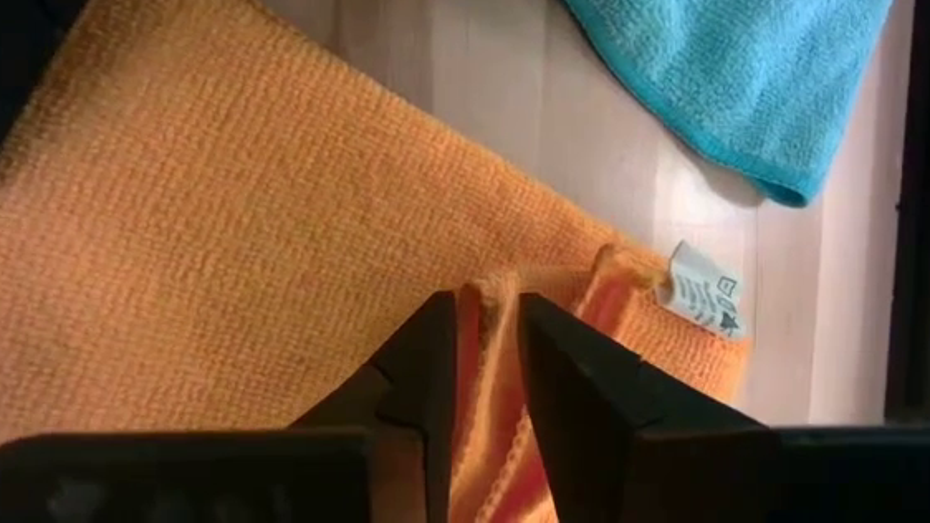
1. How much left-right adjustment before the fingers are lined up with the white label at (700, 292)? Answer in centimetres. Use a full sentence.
The left/right gap between the gripper fingers and the white label at (700, 292) measures 5.3 centimetres to the right.
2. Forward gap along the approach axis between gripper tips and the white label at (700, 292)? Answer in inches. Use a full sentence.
Ignoring sideways offset, the white label at (700, 292) is ahead of the fingertips along the gripper's pointing direction by 1.0 inches.
